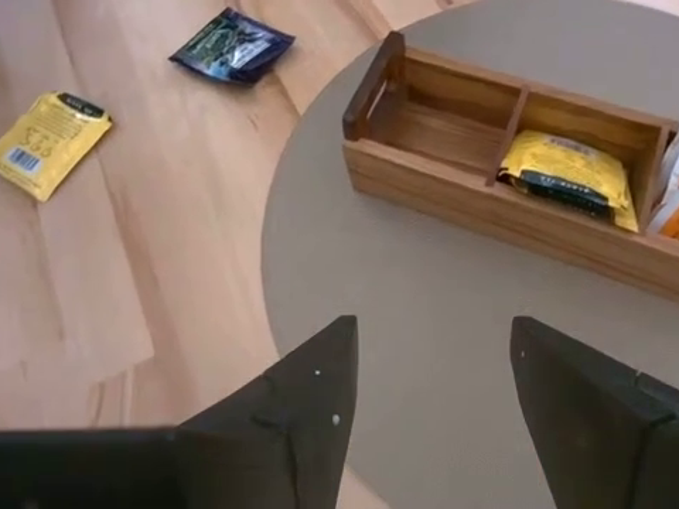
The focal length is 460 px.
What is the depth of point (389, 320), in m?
0.26
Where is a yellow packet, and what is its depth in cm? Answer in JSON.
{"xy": [55, 133], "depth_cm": 31.5}
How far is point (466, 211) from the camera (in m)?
0.26
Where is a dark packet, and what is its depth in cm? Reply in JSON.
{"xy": [235, 50], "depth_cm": 32.9}
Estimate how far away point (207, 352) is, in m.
0.26
